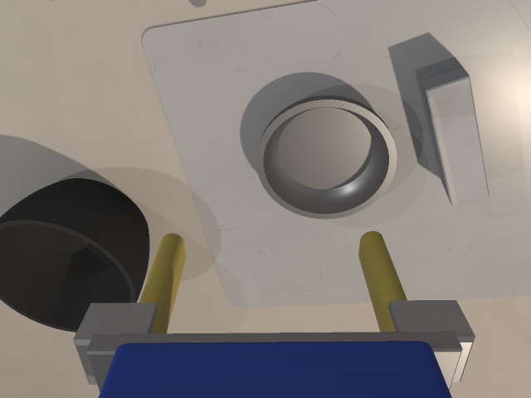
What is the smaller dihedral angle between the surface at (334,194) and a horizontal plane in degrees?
46

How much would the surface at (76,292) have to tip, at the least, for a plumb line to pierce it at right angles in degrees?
81

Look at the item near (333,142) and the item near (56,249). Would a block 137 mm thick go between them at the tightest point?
no

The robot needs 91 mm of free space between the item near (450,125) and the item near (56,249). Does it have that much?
yes

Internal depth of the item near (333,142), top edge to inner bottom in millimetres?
17

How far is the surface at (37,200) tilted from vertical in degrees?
5

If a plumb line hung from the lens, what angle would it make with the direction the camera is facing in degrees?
37

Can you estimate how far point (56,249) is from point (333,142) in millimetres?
235

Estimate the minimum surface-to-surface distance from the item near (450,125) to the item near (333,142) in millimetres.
21

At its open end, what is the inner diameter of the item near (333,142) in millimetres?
74

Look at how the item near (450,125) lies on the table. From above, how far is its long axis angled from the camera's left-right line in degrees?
67

